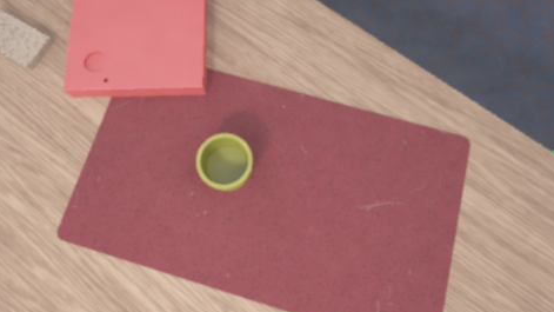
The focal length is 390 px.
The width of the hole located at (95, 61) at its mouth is 2.3 cm.
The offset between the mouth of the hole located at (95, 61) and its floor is 0.4 cm.
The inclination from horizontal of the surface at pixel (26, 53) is 1 degree.
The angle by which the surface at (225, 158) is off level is 0 degrees.
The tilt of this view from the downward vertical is 12 degrees.
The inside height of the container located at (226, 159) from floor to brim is 2.9 cm.
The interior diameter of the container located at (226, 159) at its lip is 4.4 cm.
